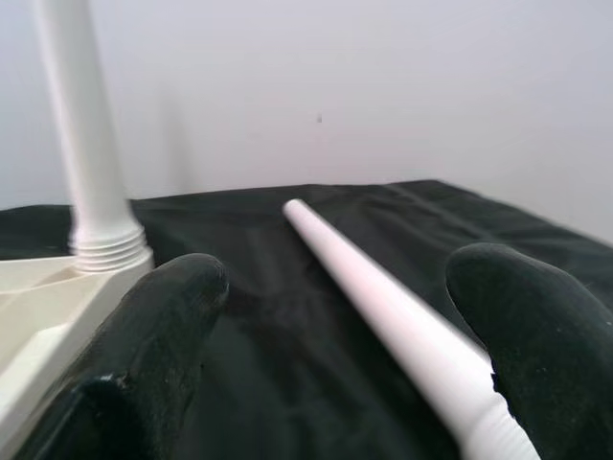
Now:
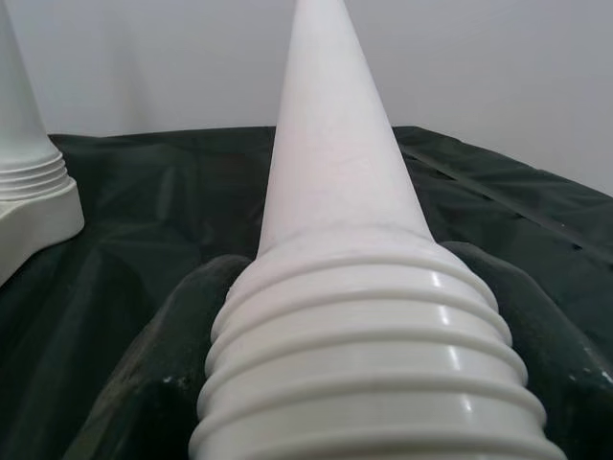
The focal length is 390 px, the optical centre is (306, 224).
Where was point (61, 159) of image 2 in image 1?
[142, 234]
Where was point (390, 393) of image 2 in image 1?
out of view
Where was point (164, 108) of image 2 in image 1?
[207, 168]
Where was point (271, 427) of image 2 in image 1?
out of view
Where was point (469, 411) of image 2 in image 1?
out of view
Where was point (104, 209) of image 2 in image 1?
hidden
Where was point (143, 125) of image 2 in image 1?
[188, 183]
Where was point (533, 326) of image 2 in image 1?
on the gripper
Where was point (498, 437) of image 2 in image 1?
out of view
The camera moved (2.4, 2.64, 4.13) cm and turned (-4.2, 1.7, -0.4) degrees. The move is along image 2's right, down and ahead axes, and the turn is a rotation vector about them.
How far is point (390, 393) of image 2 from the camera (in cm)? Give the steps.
Match in image 1: out of view, so can't triangulate
Estimated depth: about 5.0 cm
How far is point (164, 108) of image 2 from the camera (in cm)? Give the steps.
Match in image 1: (207, 168)
Lens distortion: small
With the camera's turn undone = (207, 168) rotated by (4.2, -1.7, 0.4) degrees = (194, 137)
Shift in x = 194 - 164 = 30 px
Pixels from centre = 194 - 306 = -112 px
Depth = (focal length * move right - pixels from centre * move ahead) / shift = (390 * 2.4 - (-112) * 4.13) / 30 = (936 - (-462.56)) / 30 = 1398.56 / 30 = 46.6 cm
